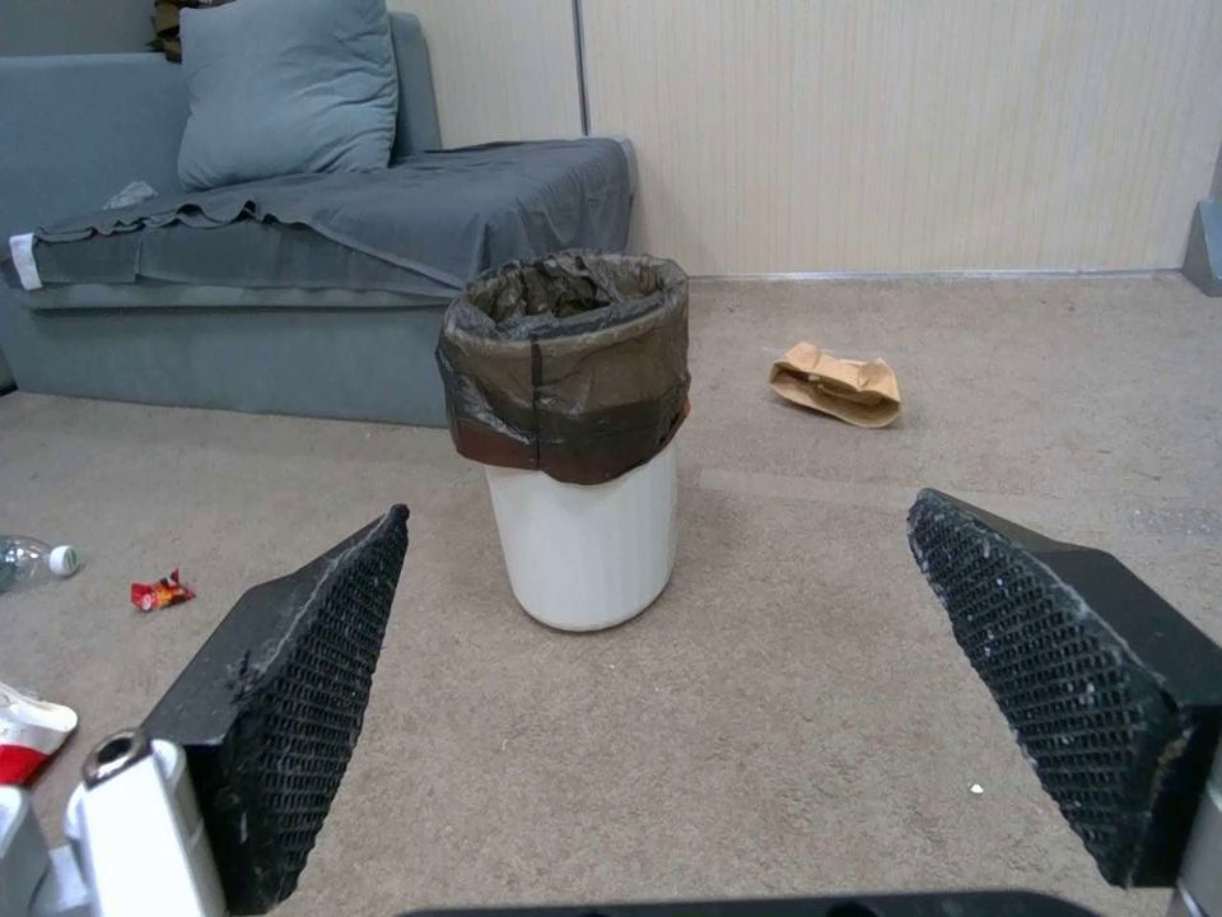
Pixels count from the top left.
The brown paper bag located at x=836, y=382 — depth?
96.4 cm.

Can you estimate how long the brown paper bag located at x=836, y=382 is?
About 20.6 cm, I think.

